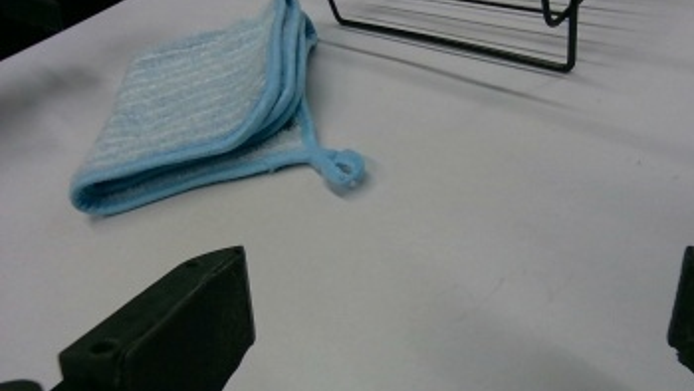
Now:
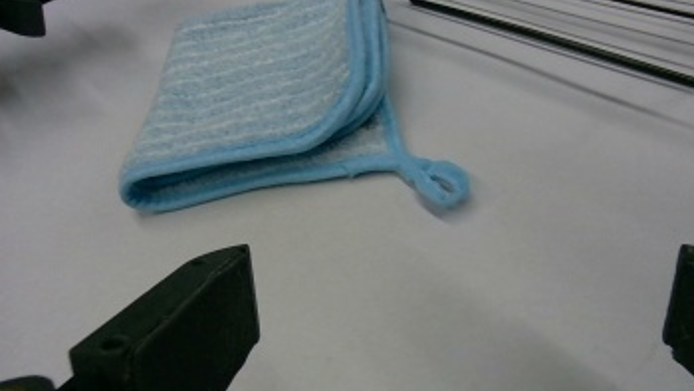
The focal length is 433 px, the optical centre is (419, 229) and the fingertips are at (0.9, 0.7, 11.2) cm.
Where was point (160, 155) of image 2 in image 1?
[105, 164]
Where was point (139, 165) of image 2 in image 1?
[87, 173]
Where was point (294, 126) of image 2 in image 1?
[219, 130]
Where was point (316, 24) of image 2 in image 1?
[248, 46]
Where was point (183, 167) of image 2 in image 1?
[124, 172]
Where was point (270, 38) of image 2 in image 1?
[210, 61]
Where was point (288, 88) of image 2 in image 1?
[219, 100]
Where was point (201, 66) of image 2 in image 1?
[149, 89]
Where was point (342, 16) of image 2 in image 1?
[266, 37]
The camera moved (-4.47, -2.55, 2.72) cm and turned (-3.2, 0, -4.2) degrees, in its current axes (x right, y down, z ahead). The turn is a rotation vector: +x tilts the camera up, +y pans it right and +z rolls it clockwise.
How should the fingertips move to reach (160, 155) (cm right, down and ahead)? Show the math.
Match in image 1: (105, 164)
Lens distortion: small
Without the rotation = (105, 164) rotated by (3.2, 0, 4.2) degrees = (108, 116)
Parallax in x = 108 - 160 = -52 px
Pixels from centre = 108 - 419 = -311 px
Depth = (focal length * move right - pixels from centre * move ahead) / parallax = (433 * (-4.47) - (-311) * 2.72) / (-52) = (-1935.51 - (-845.92)) / (-52) = -1089.59 / (-52) = 21.0 cm
Right of the camera = (x - centre x) * depth / focal length = (160 - 419) * 21.0 / 433 = -12.6 cm
Down from the camera = (y - centre y) * depth / focal length = (155 - 229) * 21.0 / 433 = -3.6 cm
From the fingertips = (right, down, depth) - fingertips = (-12.6, -3.6, 21.0) - (0.9, 0.7, 11.2) = (-13.5, -4.3, 9.8) cm
Would closing now pinch that exact spot? no
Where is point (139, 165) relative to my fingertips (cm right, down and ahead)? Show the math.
Match in image 1: (87, 173)
Lens distortion: small
Without the rotation = (87, 173) rotated by (3.2, 0, 4.2) degrees = (89, 124)
Parallax in x = 89 - 139 = -50 px
Pixels from centre = 89 - 419 = -330 px
Depth = (focal length * move right - pixels from centre * move ahead) / parallax = (433 * (-4.47) - (-330) * 2.72) / (-50) = (-1935.51 - (-897.6)) / (-50) = -1037.91 / (-50) = 20.8 cm
Right of the camera ~ -13.6 cm
Down from the camera ~ -3.1 cm
From the fingertips = (right, down, depth) - fingertips = (-13.6, -3.1, 20.8) - (0.9, 0.7, 11.2) = (-14.5, -3.8, 9.6) cm
Would closing now pinch that exact spot? no
